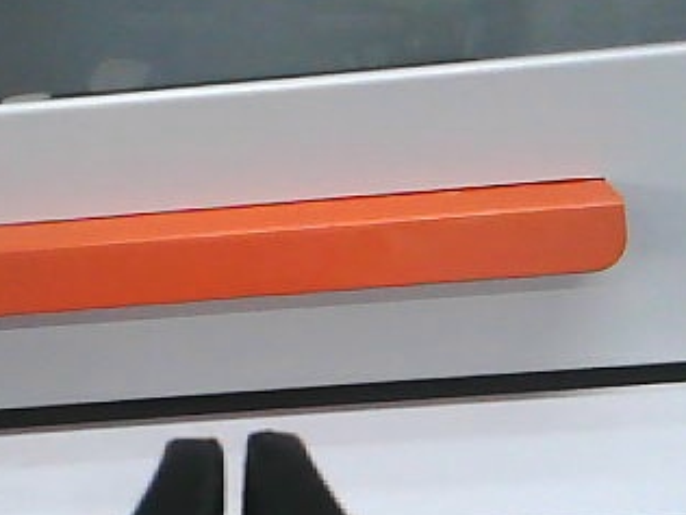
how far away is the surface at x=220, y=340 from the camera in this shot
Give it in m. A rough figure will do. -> 0.34 m
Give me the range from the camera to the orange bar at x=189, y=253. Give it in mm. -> 317 mm
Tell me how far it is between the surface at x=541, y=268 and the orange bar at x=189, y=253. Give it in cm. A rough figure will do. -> 10 cm
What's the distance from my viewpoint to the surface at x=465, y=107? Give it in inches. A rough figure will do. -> 13 in
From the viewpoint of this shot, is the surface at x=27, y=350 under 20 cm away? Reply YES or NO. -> NO
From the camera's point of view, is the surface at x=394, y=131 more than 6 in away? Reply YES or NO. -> YES
